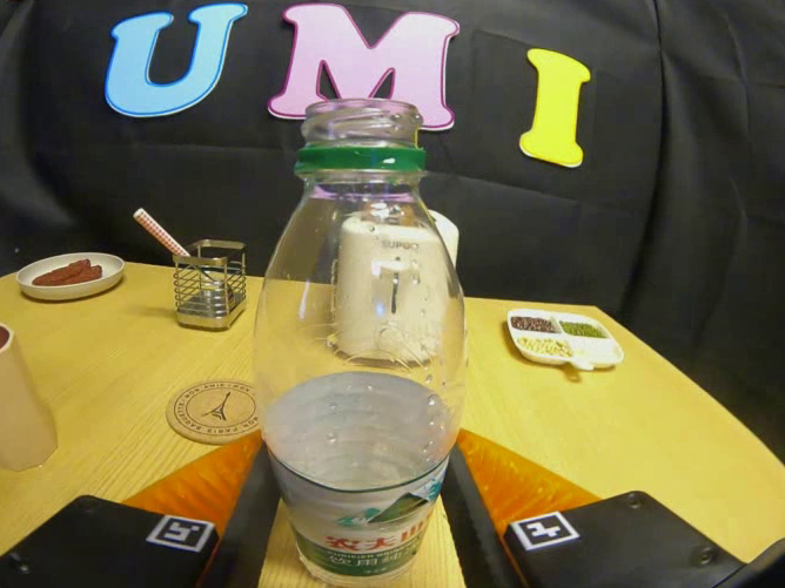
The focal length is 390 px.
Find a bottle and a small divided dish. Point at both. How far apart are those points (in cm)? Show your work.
Bottle: pixel (360, 326), depth ≈ 9.2 cm
Small divided dish: pixel (558, 338), depth ≈ 46.1 cm
Offset in the image plane ≈ 27.1 cm
Depth offset = 46.1 − 9.2 = 36.9 cm
Total distance = √(offset in the image plane² + depth offset²) = √(27.1² + 36.9²) = 45.8 cm
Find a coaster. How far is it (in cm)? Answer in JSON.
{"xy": [214, 409], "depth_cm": 28.7}
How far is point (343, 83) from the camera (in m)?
0.623
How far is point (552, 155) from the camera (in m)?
0.677
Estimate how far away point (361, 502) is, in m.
0.097
